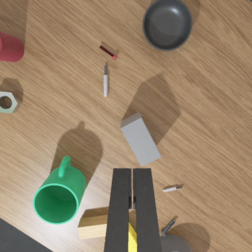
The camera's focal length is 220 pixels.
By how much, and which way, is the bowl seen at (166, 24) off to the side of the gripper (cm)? 6.2 cm right
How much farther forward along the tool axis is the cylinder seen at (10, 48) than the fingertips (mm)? Approximately 258 mm
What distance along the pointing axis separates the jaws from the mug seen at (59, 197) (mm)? Approximately 233 mm
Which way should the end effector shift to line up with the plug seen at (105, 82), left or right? Left
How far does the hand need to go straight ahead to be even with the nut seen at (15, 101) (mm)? Approximately 265 mm
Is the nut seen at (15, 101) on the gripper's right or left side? Left
